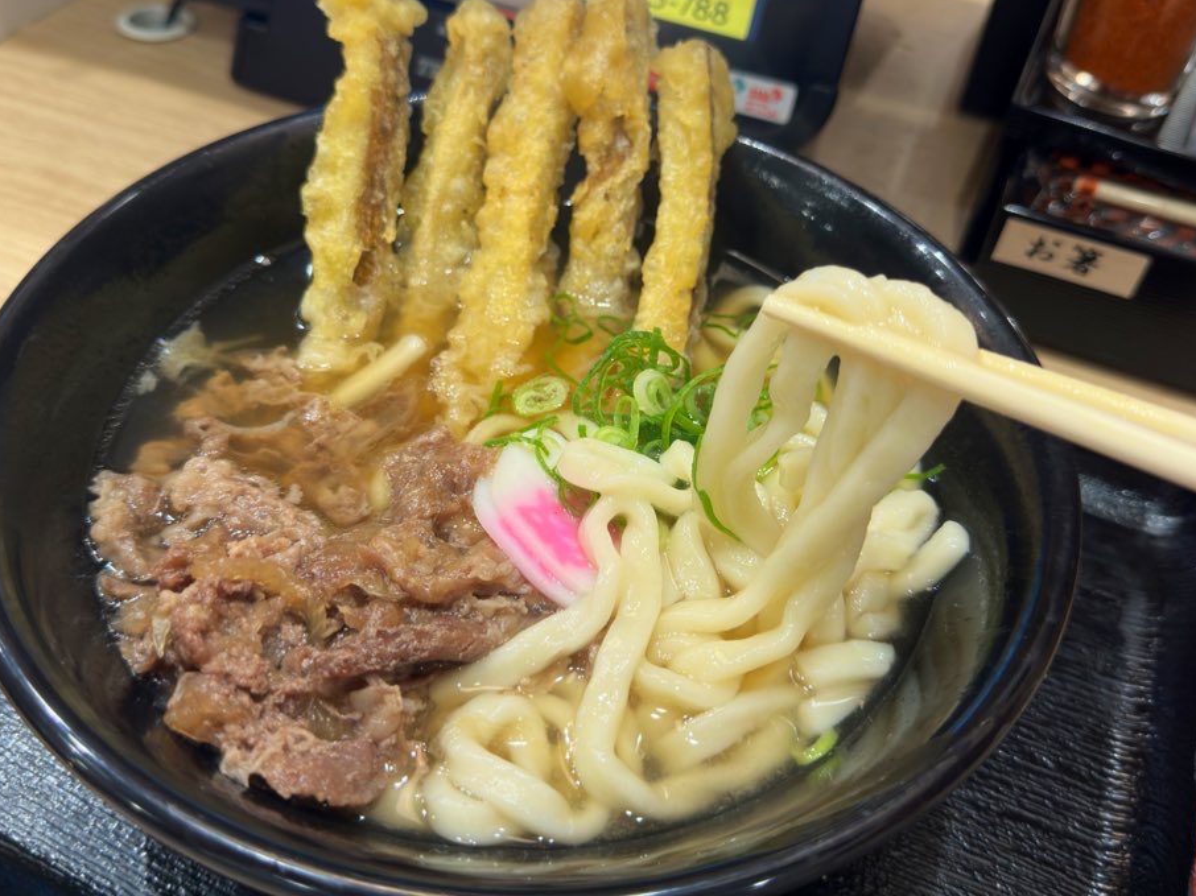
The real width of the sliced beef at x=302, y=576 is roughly 9.1 centimeters.
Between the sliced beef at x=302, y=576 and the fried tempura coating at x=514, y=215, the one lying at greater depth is the fried tempura coating.
